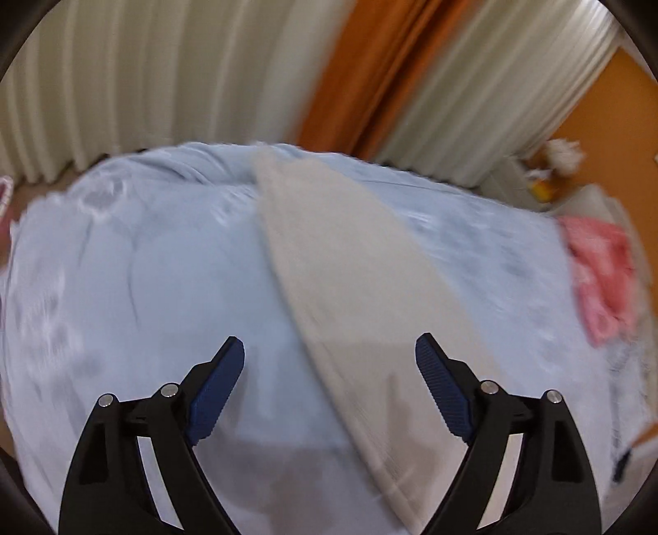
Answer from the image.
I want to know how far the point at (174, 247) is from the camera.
~14.3 centimeters
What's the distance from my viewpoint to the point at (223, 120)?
~62.5 centimeters
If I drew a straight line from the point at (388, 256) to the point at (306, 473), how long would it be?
~17.2 centimeters
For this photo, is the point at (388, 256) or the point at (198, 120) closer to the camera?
the point at (388, 256)
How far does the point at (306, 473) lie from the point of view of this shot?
~10.4 centimeters
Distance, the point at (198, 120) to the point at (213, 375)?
~77.6 centimeters
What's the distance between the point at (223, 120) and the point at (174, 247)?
~68.3 centimeters
